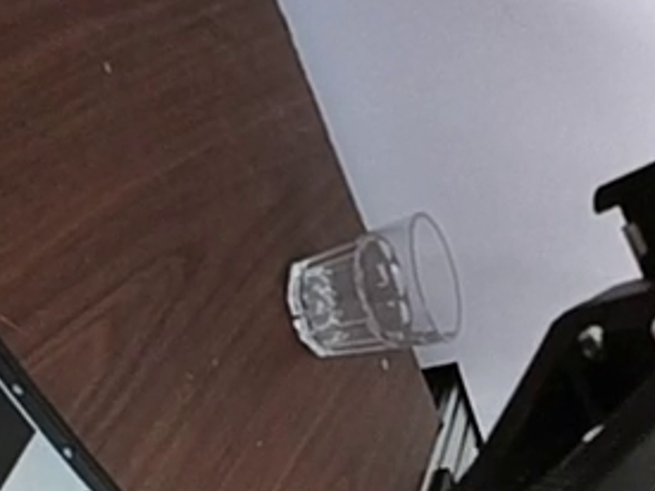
**For this image, determine the depth of point (577, 239). Use centimetres.**
65.9

**How far is point (172, 196) from me, looking through this camera in centimetres?**
41.8

**does point (339, 408) exceed 70 cm in distance from the camera
(yes/no)**
No

**How far back from the lens is point (339, 15) in centimetres?**
64.9

**I wonder if point (275, 165) is further away from the camera than point (468, 220). (yes/no)**
No

**How far is point (446, 206) from me, looking through this camera in centimetres?**
68.2

